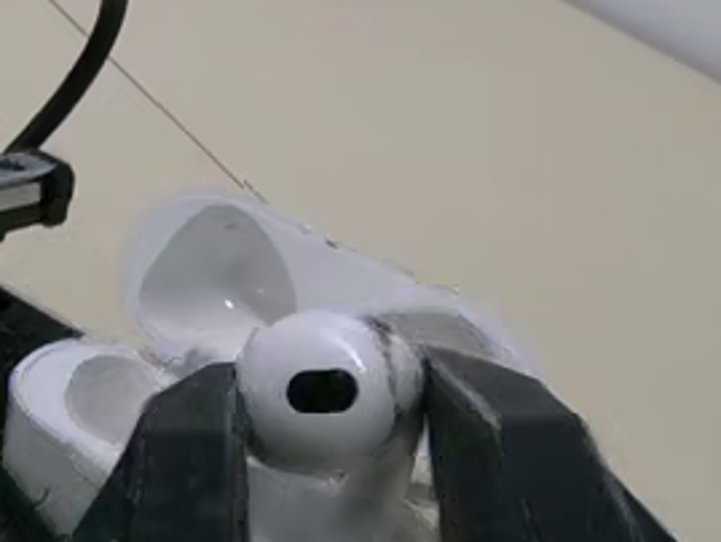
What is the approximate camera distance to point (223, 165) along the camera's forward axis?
487 millimetres

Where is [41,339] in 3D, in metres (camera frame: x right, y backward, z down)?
(-0.042, -0.135, 0.009)

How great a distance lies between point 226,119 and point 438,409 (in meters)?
0.447

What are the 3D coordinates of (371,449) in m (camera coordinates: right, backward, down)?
(0.001, -0.095, 0.016)

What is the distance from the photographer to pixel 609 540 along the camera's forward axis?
71mm

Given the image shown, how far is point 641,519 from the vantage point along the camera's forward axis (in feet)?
0.240

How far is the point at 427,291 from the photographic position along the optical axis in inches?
5.03

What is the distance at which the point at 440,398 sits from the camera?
0.303 feet

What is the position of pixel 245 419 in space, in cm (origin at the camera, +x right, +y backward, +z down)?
(-1.0, -9.1, 1.3)

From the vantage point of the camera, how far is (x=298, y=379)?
0.095 meters

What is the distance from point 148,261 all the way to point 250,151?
36.7cm

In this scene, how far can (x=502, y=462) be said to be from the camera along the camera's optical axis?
0.250ft

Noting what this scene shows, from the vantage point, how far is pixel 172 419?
0.268ft

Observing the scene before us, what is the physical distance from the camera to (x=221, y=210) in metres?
0.139
